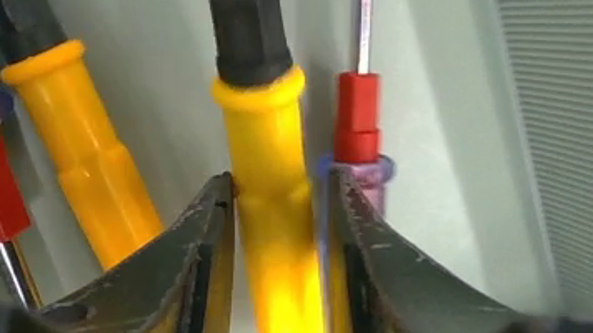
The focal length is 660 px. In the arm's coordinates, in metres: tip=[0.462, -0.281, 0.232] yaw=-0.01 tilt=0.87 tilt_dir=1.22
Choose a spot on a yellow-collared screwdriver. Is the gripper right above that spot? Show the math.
Yellow-collared screwdriver: pixel (104, 187)
Going straight down, the gripper lands at: (281, 191)
Gap right in the picture ≈ -0.038 m
Gap up in the picture ≈ 0.002 m
Picture right, in the arm's axes = (cos(yaw), sin(yaw)) = (cos(-0.01), sin(-0.01)) = (1.000, -0.010)
Picture up, in the arm's axes = (-sin(yaw), cos(yaw)) = (0.010, 1.000)
Move = gap right × picture right + gap up × picture up = -0.038 × (1.000, -0.010) + 0.002 × (0.010, 1.000) = (-0.038, 0.002) m
Target = tip + move = (0.462, -0.281) + (-0.038, 0.002) = (0.424, -0.279) m
Distance to move = √((-0.038)² + 0.002²) = 0.038 m
Lined up (within 0.02 m)? 0.038 ≥ 0.02, so no
